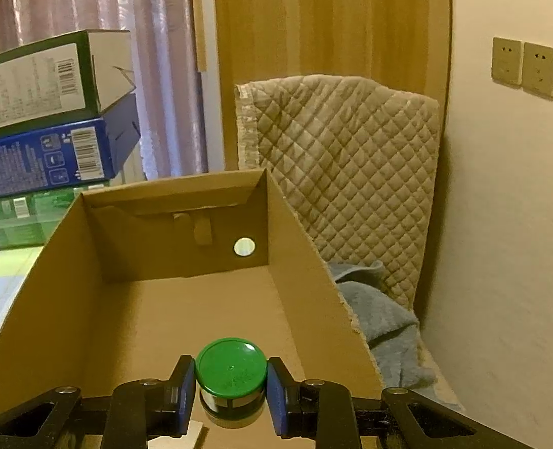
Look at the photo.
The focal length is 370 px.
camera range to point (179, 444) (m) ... 0.245
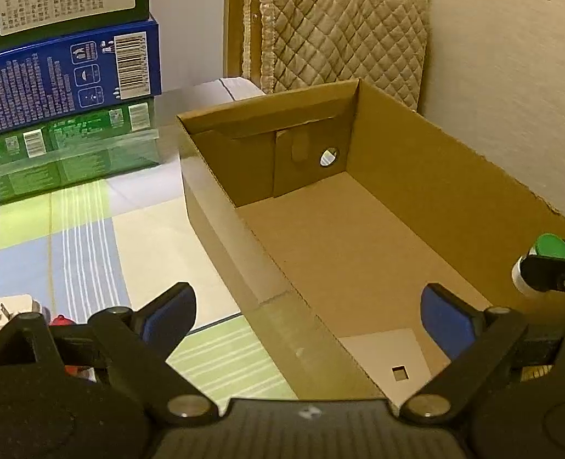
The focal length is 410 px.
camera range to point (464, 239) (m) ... 0.373
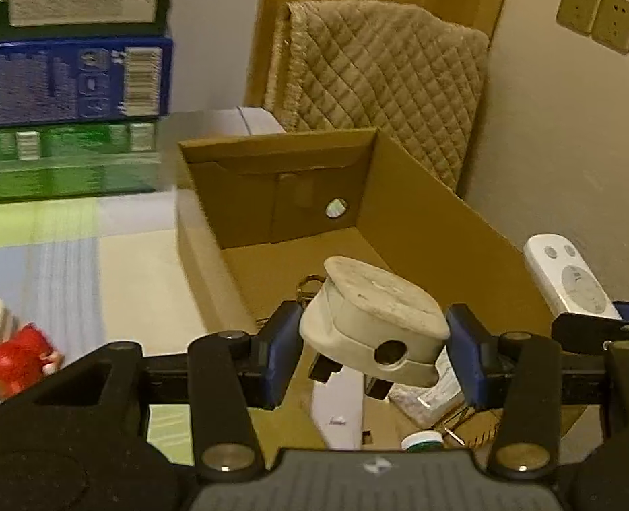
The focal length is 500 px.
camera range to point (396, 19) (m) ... 0.745
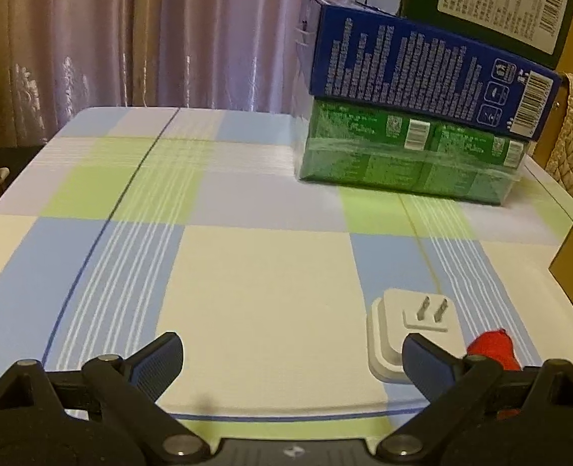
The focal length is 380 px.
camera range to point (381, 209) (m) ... 0.378
